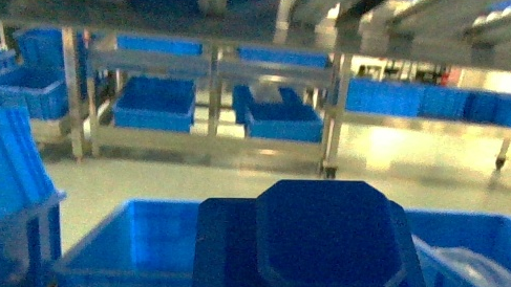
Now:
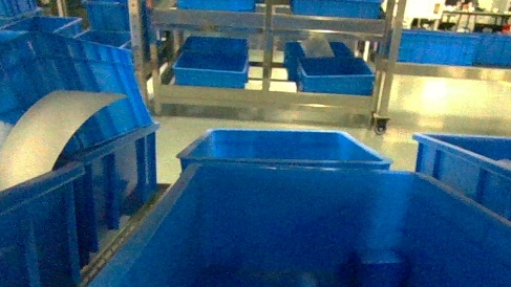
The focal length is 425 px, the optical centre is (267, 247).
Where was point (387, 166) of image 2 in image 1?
hidden
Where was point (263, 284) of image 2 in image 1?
out of view
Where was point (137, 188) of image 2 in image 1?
[30, 273]
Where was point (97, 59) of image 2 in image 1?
out of view
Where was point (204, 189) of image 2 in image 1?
out of view
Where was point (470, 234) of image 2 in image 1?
out of view
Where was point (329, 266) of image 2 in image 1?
out of view
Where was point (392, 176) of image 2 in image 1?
out of view
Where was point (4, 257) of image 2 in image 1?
out of view
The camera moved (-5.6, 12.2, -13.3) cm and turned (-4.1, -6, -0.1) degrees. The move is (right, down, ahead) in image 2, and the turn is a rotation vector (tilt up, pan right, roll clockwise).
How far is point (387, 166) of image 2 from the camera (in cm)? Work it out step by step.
In image 1: hidden, so can't triangulate
Depth ≈ 60.1 cm
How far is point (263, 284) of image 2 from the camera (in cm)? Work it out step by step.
In image 1: out of view, so can't triangulate
Depth ≈ 58.7 cm
